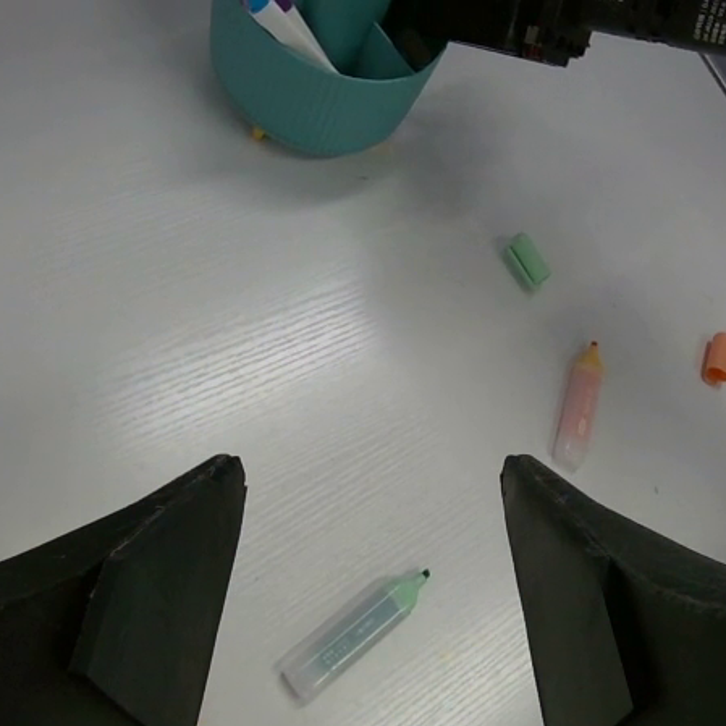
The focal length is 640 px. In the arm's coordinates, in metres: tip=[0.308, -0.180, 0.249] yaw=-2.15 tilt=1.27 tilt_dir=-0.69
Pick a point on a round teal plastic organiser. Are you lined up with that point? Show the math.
Round teal plastic organiser: pixel (317, 112)
Where the gripper would land if lowered vertically: (240, 564)
Error right in the image: about 0.016 m
Error up in the image: about 0.266 m
Image right, in the arm's axes = (cos(yaw), sin(yaw)) = (cos(-2.15), sin(-2.15)) = (-0.547, -0.837)
Image up, in the arm's axes = (-sin(yaw), cos(yaw)) = (0.837, -0.547)
Move = error right * image right + error up * image up = 0.016 * (-0.547, -0.837) + 0.266 * (0.837, -0.547) = (0.214, -0.159) m
New position = tip + move = (0.308, -0.180) + (0.214, -0.159) = (0.522, -0.339) m
Length of the move = sqrt(0.214^2 + (-0.159)^2) = 0.267 m
Lined up (within 0.02 m)? 0.267 >= 0.02, so no
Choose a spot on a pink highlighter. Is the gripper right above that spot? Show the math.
Pink highlighter: pixel (587, 372)
Where the gripper would land if lowered vertically: (240, 564)
Error right in the image: about 0.242 m
Error up in the image: about 0.147 m
Image right, in the arm's axes = (cos(yaw), sin(yaw)) = (cos(-2.15), sin(-2.15)) = (-0.547, -0.837)
Image up, in the arm's axes = (-sin(yaw), cos(yaw)) = (0.837, -0.547)
Move = error right * image right + error up * image up = 0.242 * (-0.547, -0.837) + 0.147 * (0.837, -0.547) = (-0.009, -0.283) m
New position = tip + move = (0.308, -0.180) + (-0.009, -0.283) = (0.299, -0.463) m
Length of the move = sqrt((-0.009)^2 + (-0.283)^2) = 0.283 m
Lined up (within 0.02 m)? 0.283 >= 0.02, so no
